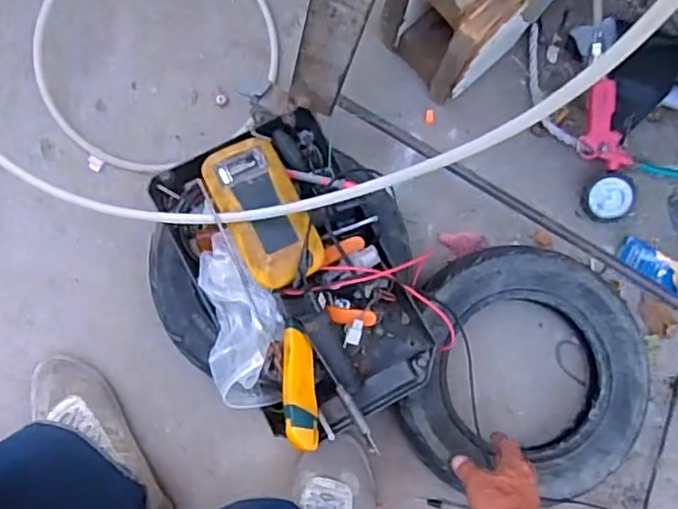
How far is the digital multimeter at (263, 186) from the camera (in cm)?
67.8
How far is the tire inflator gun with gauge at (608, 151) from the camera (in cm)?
84.5
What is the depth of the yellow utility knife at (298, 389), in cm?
68.5
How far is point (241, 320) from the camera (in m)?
0.638
